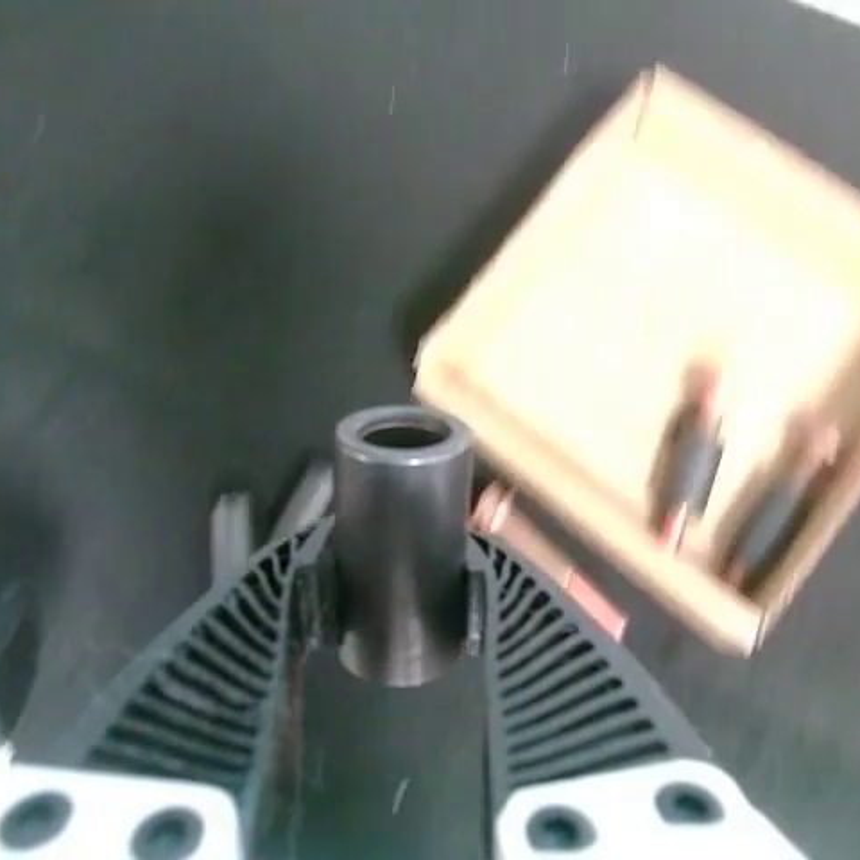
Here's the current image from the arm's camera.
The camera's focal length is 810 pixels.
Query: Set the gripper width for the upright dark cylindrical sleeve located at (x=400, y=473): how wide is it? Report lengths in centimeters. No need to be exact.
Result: Roughly 2 cm.
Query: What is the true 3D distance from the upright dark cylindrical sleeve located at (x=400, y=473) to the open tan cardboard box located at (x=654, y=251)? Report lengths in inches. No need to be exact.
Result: Roughly 11 in.
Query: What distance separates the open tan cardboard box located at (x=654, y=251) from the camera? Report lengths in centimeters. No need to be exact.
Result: Roughly 35 cm.
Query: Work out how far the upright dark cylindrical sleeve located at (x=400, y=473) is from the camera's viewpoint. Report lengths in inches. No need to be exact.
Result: Roughly 4 in.
